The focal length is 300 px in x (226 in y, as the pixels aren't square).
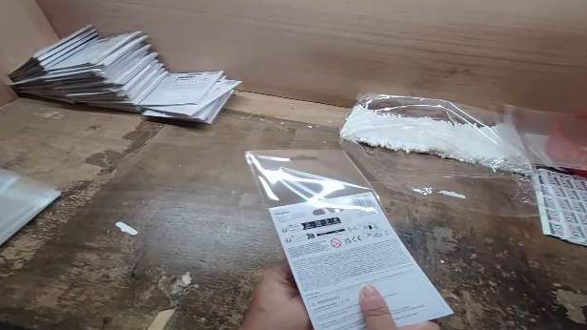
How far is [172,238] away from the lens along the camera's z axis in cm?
37.1

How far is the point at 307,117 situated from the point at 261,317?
1.500ft

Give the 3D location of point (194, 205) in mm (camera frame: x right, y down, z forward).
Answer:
(-139, 75, 414)

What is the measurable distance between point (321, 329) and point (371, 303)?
48 mm

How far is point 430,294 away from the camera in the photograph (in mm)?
254

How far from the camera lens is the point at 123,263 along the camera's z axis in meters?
0.340

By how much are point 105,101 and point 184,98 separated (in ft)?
0.512

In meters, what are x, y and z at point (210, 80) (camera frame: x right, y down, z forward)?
(-0.161, -0.214, 0.585)

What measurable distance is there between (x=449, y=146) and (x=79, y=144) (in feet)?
2.032

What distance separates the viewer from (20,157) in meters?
0.459

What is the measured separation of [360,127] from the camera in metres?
0.555

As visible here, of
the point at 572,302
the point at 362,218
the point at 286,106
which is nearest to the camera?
the point at 362,218

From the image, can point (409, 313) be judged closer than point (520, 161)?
Yes

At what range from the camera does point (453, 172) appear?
52.1 centimetres

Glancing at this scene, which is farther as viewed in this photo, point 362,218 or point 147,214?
point 147,214

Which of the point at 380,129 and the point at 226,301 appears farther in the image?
the point at 380,129

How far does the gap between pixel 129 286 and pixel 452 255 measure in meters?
0.392

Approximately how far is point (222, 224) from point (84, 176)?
0.782 feet

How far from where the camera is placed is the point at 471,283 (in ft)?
1.187

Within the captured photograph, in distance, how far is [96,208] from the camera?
0.397m

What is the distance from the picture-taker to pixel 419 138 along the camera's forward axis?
1.743 feet

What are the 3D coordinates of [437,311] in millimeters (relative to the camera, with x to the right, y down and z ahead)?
(117, 158, 244)

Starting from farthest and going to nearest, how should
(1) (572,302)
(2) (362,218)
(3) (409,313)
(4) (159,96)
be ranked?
(4) (159,96)
(1) (572,302)
(2) (362,218)
(3) (409,313)
